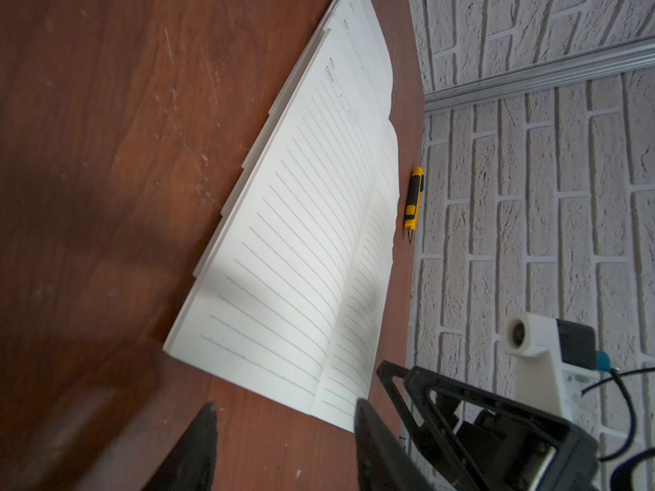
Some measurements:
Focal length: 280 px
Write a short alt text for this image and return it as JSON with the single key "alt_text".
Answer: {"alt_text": "An open lined notebook on a brown wooden table beside a white brick-patterned wall, with a yellow and black pen-like object nearby and black gripper fingers at the bottom edge."}
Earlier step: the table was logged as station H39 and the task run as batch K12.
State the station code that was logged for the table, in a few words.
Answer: Station H39.
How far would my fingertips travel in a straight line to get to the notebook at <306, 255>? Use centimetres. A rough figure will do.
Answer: 9
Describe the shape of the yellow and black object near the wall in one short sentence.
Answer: It is slim and elongated, narrowing to a point at one end.
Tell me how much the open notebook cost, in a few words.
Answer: Can't tell from the photo.
